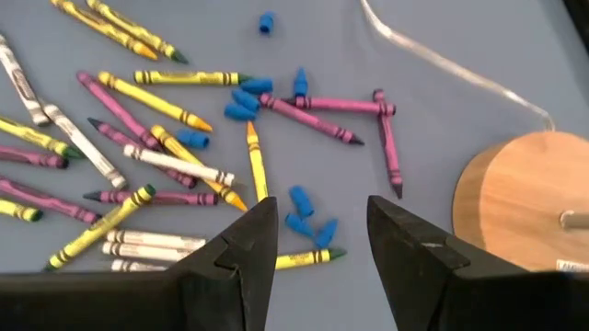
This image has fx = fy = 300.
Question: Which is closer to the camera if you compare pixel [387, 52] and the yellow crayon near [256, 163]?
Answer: The yellow crayon near [256, 163]

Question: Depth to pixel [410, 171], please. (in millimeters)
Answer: 245 millimetres

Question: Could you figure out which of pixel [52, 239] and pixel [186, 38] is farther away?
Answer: Pixel [186, 38]

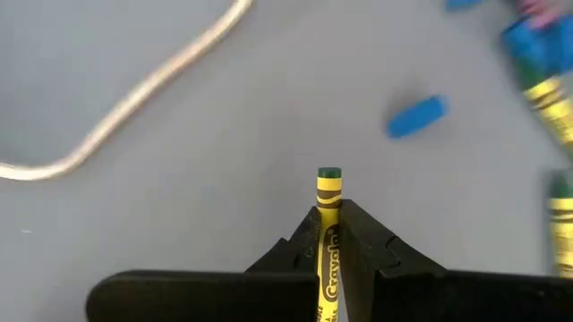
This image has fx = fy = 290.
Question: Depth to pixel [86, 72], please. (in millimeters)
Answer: 128 millimetres

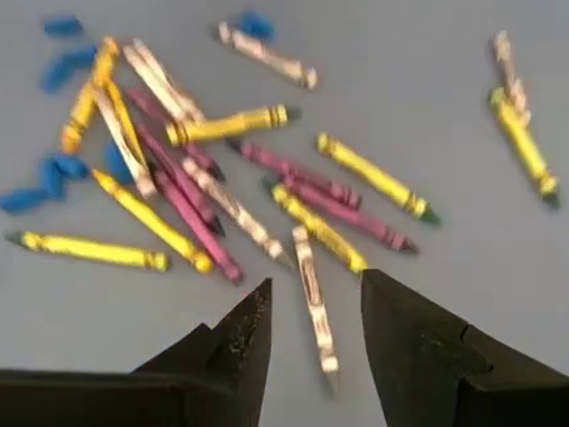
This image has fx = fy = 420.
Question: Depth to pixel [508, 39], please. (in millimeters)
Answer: 335 millimetres

